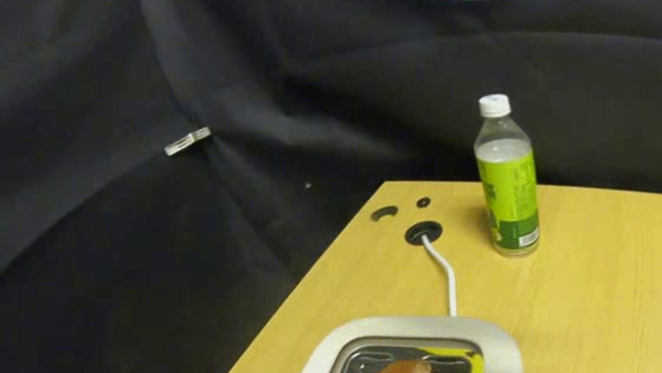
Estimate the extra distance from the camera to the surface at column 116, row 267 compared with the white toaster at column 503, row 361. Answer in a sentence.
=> I'd say 50.4 cm.
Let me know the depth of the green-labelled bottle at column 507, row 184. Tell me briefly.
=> Estimated at 37.9 cm.
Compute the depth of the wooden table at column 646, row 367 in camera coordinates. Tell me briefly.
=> 21.1 cm from the camera.
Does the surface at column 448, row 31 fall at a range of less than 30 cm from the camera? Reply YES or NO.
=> NO.
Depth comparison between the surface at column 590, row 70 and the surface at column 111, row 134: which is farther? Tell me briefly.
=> Looks like the surface at column 111, row 134.
